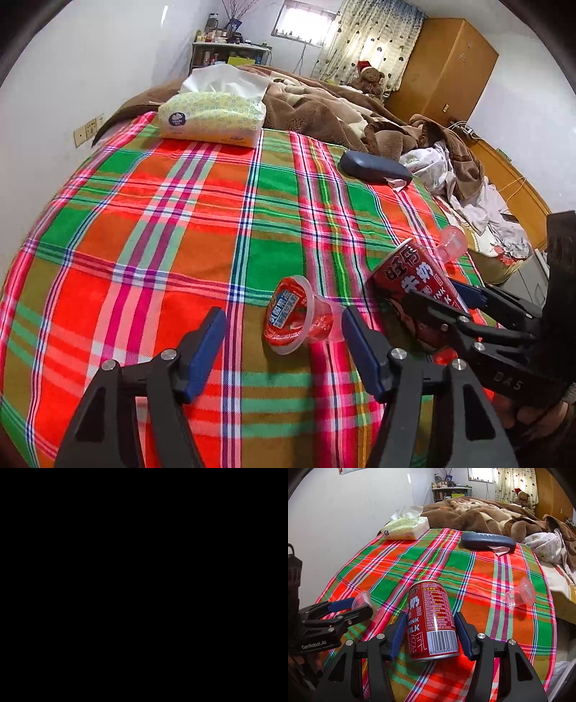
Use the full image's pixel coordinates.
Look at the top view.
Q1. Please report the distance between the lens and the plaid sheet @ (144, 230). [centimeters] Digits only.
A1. 14.4

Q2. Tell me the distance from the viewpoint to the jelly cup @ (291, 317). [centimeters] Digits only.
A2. 11.4

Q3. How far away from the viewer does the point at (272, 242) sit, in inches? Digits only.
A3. 6.8

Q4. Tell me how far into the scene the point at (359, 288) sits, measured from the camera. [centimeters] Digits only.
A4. 17.0

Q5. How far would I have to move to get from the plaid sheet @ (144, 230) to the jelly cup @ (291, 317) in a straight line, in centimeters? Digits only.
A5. 12.7

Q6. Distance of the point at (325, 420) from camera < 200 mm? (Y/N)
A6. Y

